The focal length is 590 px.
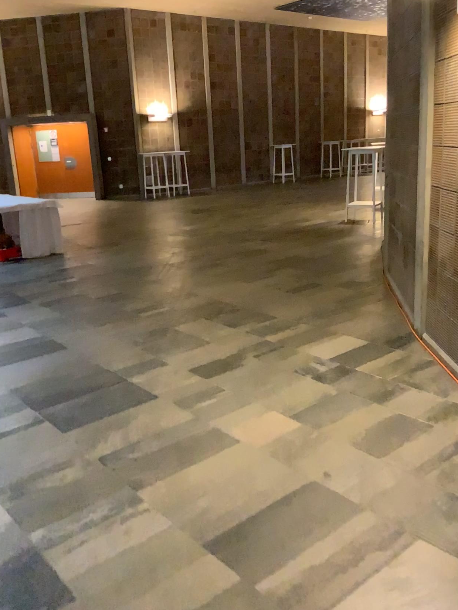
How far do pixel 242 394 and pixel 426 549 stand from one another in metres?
1.48

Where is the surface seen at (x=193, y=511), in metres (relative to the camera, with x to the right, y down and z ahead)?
(-0.14, 0.82, 2.39)

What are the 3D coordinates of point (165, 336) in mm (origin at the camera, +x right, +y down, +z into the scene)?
(-474, 234, 4420)

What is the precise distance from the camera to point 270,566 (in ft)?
6.76

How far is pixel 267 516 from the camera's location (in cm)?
232

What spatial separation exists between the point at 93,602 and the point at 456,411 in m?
2.01

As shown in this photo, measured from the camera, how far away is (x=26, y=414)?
3.29 metres

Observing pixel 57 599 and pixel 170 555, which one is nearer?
pixel 57 599

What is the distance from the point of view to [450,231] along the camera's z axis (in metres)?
3.48

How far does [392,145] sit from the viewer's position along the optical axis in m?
4.77

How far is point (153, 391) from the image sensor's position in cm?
349

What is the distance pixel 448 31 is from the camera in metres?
3.37

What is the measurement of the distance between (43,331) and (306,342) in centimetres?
206

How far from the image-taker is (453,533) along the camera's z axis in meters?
2.18

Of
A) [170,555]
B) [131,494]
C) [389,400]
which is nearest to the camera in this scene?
[170,555]

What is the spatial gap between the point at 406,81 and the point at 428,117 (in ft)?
1.89

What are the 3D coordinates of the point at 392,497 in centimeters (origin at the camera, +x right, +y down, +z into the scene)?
(66, 77, 240)

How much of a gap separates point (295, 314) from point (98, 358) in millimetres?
1625

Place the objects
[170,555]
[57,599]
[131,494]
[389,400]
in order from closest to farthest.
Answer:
[57,599] → [170,555] → [131,494] → [389,400]

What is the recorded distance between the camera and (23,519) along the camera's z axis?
2.40 metres

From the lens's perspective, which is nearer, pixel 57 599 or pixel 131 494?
pixel 57 599

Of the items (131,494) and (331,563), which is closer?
(331,563)

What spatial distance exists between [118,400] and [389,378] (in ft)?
5.22
